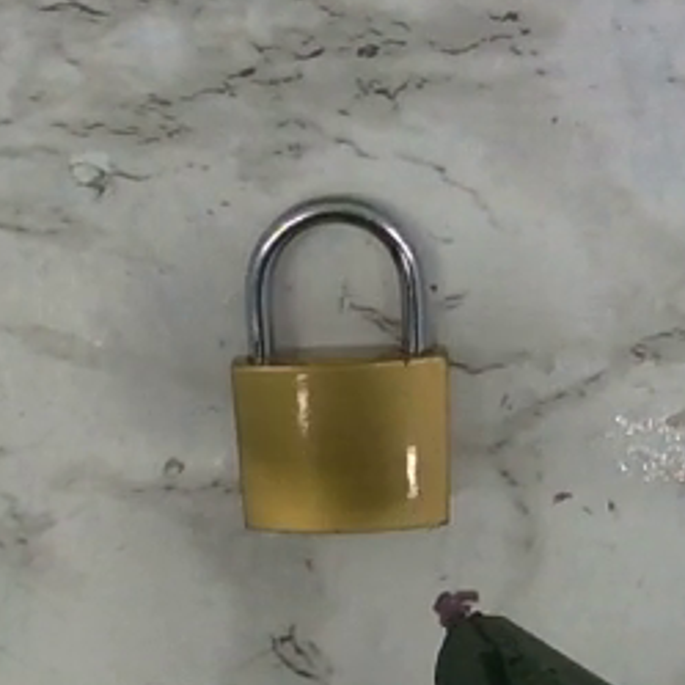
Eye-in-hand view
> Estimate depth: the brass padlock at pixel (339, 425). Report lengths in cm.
18.2 cm
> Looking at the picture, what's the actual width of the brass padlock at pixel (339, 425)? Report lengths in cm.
3.5 cm
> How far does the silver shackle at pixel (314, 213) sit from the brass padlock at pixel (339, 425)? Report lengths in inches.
1.4 in
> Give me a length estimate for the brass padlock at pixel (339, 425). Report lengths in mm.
56 mm
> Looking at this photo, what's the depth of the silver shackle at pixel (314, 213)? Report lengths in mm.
179 mm
